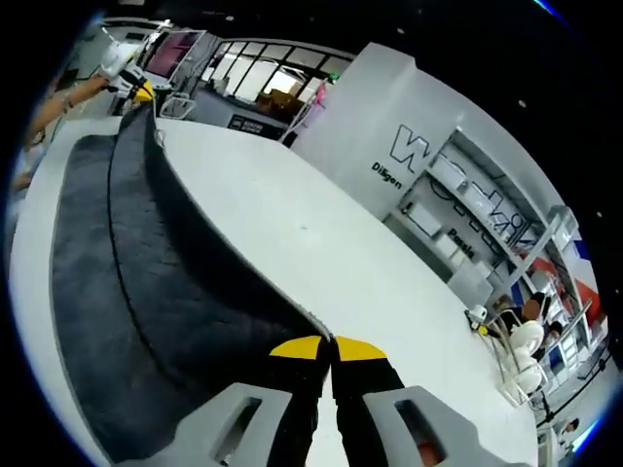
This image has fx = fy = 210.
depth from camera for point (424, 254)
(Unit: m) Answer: around 2.29 metres
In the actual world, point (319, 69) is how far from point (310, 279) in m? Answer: around 4.15 metres
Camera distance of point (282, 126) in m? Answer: around 2.52 metres
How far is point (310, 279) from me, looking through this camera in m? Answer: around 0.34 metres
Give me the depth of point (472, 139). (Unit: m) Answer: around 1.42 metres
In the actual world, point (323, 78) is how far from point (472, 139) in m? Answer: around 2.89 metres
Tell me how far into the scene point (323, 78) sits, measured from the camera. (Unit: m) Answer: around 2.91 metres
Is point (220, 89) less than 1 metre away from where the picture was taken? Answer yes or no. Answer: no
